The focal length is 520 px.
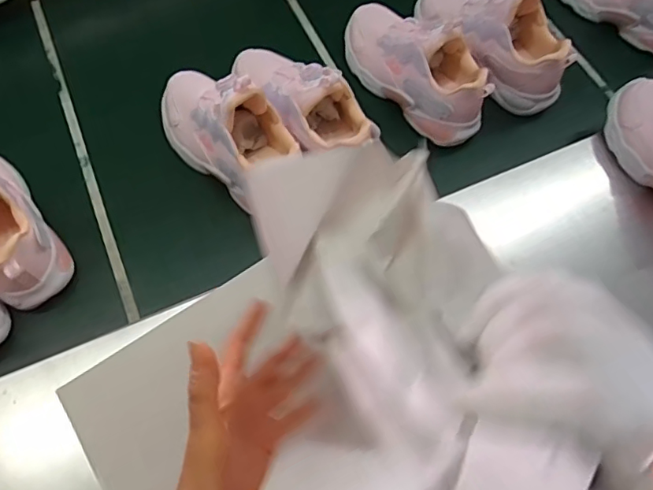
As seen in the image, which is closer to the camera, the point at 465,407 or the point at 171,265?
the point at 465,407

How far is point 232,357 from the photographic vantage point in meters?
0.35

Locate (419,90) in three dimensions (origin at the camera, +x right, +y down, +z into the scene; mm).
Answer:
(104, -175, 584)

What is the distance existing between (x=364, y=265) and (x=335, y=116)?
1.074 feet

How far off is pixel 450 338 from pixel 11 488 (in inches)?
52.66

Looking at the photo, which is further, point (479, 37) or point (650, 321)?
point (479, 37)

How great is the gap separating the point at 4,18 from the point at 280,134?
16.35 inches

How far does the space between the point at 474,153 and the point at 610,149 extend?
0.15m

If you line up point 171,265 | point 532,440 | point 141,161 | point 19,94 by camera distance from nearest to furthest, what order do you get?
point 532,440 → point 171,265 → point 141,161 → point 19,94

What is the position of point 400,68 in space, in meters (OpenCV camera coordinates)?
(0.085, -0.206, 0.599)

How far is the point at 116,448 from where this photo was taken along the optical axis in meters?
0.43

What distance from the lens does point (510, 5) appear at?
22.66 inches

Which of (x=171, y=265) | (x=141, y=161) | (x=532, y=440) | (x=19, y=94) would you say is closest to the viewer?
(x=532, y=440)

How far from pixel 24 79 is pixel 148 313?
1.409 ft

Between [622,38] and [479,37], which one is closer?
[479,37]

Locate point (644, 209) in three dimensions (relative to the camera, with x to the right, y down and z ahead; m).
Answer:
(0.349, -0.041, 0.589)

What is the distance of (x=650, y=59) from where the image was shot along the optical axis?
709 mm

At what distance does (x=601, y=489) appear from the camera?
0.18 m

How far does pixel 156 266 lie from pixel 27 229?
0.408ft

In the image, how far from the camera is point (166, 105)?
1.896ft

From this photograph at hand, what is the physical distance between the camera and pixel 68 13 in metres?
0.66

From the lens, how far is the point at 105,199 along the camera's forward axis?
0.56m

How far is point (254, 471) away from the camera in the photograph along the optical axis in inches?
13.27
